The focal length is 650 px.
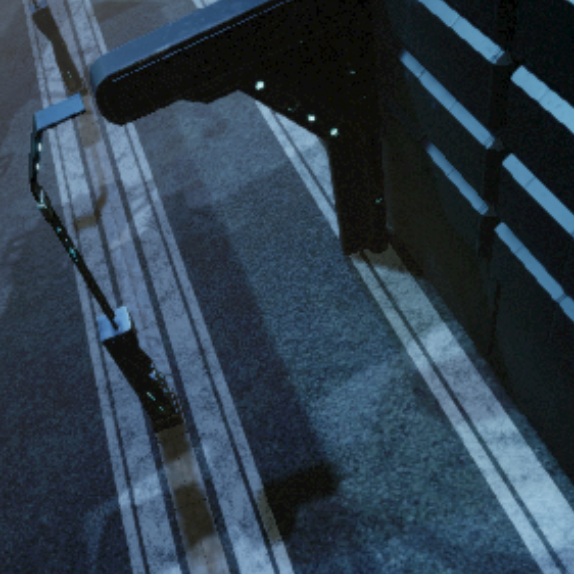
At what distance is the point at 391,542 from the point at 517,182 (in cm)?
472

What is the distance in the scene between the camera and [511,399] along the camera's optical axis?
10008 mm

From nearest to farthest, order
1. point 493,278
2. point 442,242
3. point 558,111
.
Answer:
point 558,111 → point 493,278 → point 442,242

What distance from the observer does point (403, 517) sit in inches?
356

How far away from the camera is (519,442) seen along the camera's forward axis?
376 inches

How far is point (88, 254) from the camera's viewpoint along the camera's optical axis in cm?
1374

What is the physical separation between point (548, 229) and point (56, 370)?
8498 mm

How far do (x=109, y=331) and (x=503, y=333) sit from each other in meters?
5.24

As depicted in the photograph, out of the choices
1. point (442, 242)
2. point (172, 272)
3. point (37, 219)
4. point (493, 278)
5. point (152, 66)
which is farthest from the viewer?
point (37, 219)

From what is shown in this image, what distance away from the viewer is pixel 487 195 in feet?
26.3

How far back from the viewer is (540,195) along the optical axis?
6.96 metres

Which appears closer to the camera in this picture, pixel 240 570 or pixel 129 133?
pixel 240 570

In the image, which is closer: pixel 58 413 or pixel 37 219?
pixel 58 413

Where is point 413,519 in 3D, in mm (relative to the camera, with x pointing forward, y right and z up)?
(9004, 1625, -3152)

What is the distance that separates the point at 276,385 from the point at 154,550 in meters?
3.30

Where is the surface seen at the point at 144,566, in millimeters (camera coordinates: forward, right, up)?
(8971, -2078, -4114)

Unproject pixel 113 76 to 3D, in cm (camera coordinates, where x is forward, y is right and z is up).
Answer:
(832, -223, 261)

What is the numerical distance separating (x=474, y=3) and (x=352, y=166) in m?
4.31

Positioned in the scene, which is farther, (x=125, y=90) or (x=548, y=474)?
(x=548, y=474)

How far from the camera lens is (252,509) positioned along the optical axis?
30.7 ft

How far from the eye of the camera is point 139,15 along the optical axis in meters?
20.3

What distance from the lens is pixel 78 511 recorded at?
9.71 meters

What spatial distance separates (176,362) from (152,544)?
3.35 metres
